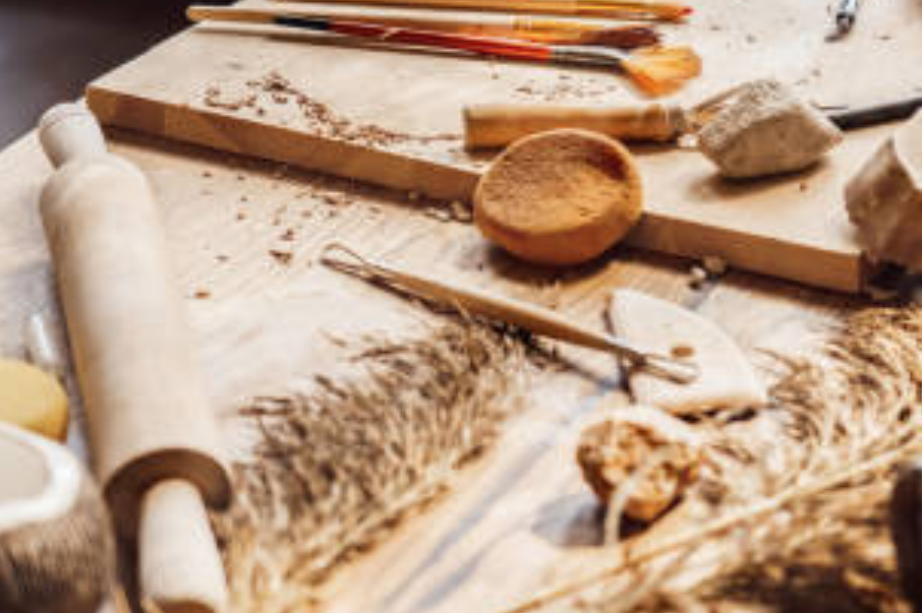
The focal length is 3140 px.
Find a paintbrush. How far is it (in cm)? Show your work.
Position in the image: (627, 62)
Endpoints: (273, 19), (697, 71)
Span in the image = sqrt((697 - 273)^2 + (71 - 19)^2) = 427 px
Physical span ≈ 21.7 cm
Depth = focal length * physical span / span in the image = 3140 * 21.7 / 427 = 159.6 cm
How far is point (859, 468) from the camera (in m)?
1.26
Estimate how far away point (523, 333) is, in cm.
141.9
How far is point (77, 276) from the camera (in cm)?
139.0
